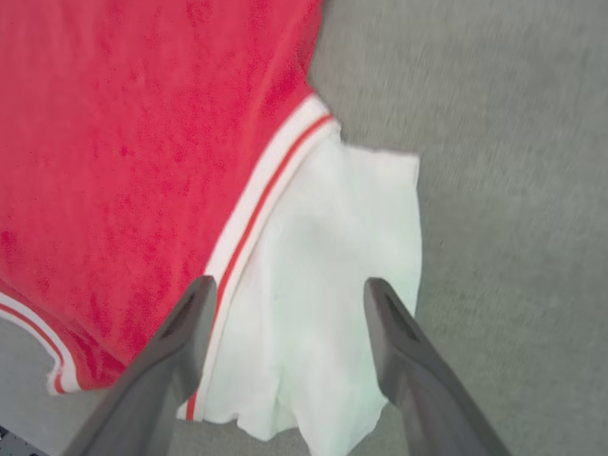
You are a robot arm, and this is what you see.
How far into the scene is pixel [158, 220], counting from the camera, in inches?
Close to 7.9in.

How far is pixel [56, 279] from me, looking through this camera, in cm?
About 21.3cm from the camera.

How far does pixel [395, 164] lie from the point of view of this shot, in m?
About 0.184m from the camera.

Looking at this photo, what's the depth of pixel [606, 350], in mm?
I'd say 163mm.

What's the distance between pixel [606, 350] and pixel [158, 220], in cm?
The distance is about 21.9cm.

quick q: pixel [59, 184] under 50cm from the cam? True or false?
True.

